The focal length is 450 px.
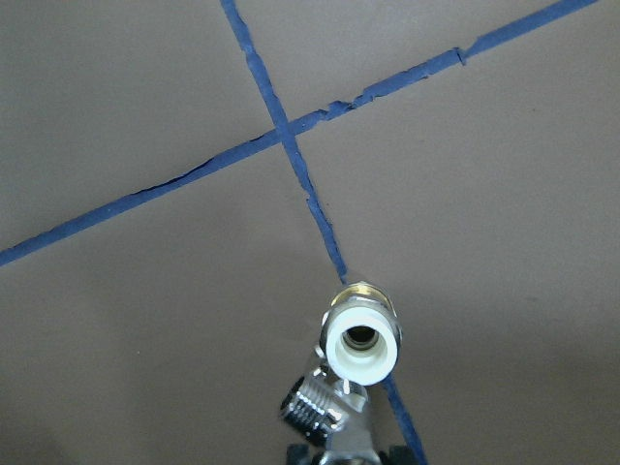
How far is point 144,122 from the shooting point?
1.020ft

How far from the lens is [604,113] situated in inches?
11.22

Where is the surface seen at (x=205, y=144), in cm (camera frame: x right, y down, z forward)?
(-7.2, -5.9, 30.7)

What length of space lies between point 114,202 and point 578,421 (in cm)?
34.5

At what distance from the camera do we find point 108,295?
0.317 meters

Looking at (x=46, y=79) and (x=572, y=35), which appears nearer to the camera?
(x=572, y=35)

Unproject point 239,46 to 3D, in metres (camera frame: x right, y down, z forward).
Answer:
(-0.048, -0.125, 0.304)

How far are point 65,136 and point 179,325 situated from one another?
156 mm

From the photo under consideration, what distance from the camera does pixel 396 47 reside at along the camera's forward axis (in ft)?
0.966

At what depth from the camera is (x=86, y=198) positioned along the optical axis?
316 mm

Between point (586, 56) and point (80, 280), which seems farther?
point (80, 280)

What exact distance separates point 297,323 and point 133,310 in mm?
117

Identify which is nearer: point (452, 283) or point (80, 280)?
point (452, 283)

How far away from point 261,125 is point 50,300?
19.6 cm

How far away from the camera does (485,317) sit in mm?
295

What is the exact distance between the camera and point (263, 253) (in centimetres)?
30.6

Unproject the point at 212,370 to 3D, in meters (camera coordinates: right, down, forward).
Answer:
(-0.069, 0.097, 0.312)

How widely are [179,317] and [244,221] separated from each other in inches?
3.21

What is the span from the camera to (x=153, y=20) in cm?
30.8

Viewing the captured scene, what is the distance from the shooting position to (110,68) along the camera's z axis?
0.312 m

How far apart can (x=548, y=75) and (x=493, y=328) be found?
0.551ft
